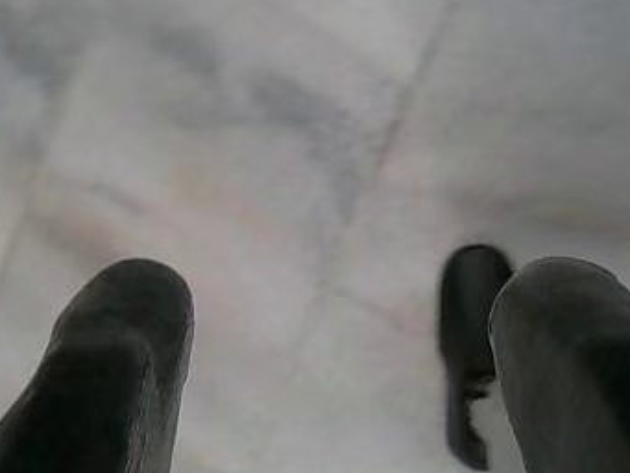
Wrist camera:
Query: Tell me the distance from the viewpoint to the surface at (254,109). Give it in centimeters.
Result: about 62.6 centimeters
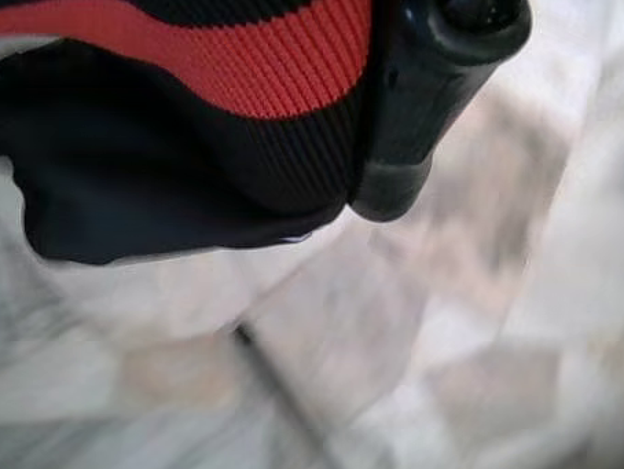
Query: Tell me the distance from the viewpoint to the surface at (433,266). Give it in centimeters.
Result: about 89.0 centimeters
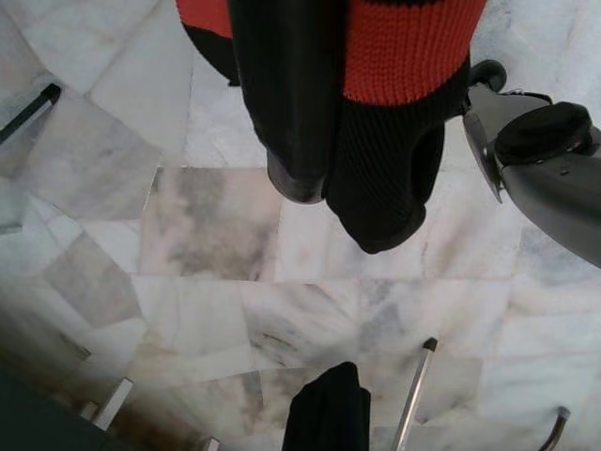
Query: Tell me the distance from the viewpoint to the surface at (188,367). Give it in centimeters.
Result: about 113.7 centimeters
